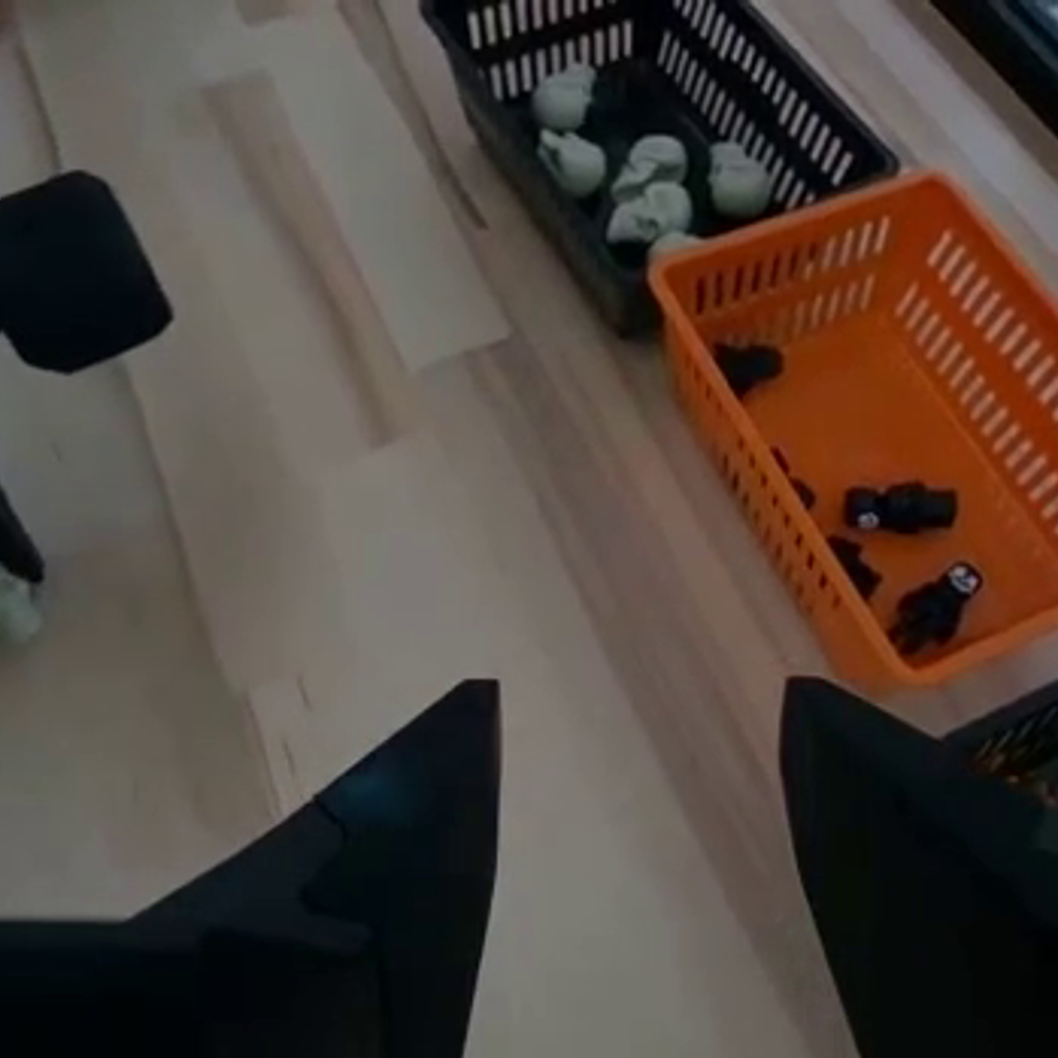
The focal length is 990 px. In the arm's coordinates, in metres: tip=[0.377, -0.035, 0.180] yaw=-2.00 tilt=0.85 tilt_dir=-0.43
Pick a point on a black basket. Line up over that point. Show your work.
Black basket: pixel (719, 86)
Where the gripper would land: (579, 939)
Gap right in the image ≈ 0.059 m
Gap up in the image ≈ 0.316 m
Image right, in the arm's axes = (cos(yaw), sin(yaw)) = (cos(-2.00), sin(-2.00)) = (-0.416, -0.909)
Image up, in the arm's axes = (-sin(yaw), cos(yaw)) = (0.909, -0.416)
Move = gap right × image right + gap up × image up = 0.059 × (-0.416, -0.909) + 0.316 × (0.909, -0.416) = (0.263, -0.185) m
Target = tip + move = (0.377, -0.035) + (0.263, -0.185) = (0.640, -0.220) m
Length of the move = √(0.263² + (-0.185)²) = 0.322 m
Lined up already (within 0.02 m)? 0.322 ≥ 0.02, so no
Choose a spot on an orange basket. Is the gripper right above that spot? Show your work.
Orange basket: pixel (947, 389)
Where the gripper would land: (579, 939)
Gap right in the image ≈ 0.132 m
Gap up in the image ≈ 0.182 m
Image right, in the arm's axes = (cos(yaw), sin(yaw)) = (cos(-2.00), sin(-2.00)) = (-0.416, -0.909)
Image up, in the arm's axes = (-sin(yaw), cos(yaw)) = (0.909, -0.416)
Move = gap right × image right + gap up × image up = 0.132 × (-0.416, -0.909) + 0.182 × (0.909, -0.416) = (0.111, -0.196) m
Target = tip + move = (0.377, -0.035) + (0.111, -0.196) = (0.488, -0.231) m
Length of the move = √(0.111² + (-0.196)²) = 0.225 m
Lined up (within 0.02 m)? 0.225 ≥ 0.02, so no
